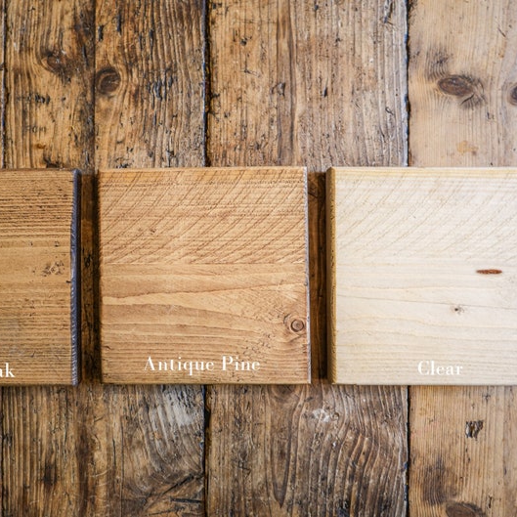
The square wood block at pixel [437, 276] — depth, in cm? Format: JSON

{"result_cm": 38.0}

